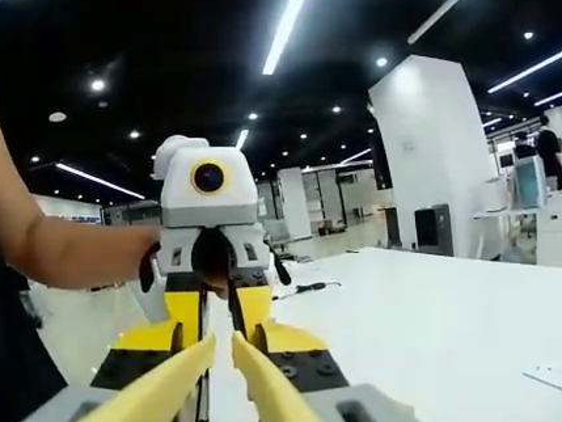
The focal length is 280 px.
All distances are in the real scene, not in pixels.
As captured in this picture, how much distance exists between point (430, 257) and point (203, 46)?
8.431 ft

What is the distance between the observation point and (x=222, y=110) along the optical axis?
142.88 inches

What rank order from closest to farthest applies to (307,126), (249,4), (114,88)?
(249,4)
(114,88)
(307,126)

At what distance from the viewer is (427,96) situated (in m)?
2.58

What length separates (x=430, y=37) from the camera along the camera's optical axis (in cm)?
248.0

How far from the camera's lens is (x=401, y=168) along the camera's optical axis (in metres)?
3.24

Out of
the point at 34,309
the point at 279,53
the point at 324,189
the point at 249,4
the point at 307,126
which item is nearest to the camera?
the point at 249,4

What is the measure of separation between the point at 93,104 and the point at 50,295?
12.057 ft

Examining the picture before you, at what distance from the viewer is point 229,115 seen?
3.83 metres

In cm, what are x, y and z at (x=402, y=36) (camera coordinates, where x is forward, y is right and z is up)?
(247.1, 150.7, 191.8)

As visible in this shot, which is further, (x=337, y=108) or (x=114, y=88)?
(x=337, y=108)

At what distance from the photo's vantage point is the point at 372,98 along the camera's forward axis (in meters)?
3.48

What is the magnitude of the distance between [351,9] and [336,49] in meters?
0.65

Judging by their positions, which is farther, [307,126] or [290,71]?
[307,126]

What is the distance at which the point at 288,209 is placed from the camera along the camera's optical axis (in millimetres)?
5844

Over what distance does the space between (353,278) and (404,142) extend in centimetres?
244.1

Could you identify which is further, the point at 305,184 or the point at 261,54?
the point at 305,184

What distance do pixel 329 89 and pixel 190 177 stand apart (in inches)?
151.47

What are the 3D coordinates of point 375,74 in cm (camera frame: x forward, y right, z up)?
(317.8, 132.2, 174.6)

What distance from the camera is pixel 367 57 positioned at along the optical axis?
9.473 feet

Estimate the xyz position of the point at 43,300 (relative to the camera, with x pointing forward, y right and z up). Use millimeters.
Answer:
(3188, -3869, -1604)

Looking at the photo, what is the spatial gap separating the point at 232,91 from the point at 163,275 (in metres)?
3.45

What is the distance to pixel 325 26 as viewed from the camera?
228.3 cm
